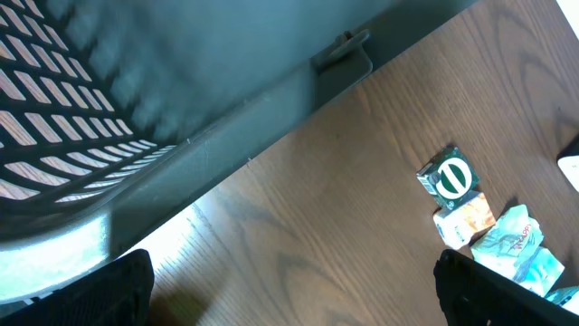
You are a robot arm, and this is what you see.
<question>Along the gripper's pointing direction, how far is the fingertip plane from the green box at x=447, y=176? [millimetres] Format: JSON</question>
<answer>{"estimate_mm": 280}</answer>
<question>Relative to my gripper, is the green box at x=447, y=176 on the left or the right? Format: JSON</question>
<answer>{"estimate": "right"}</answer>
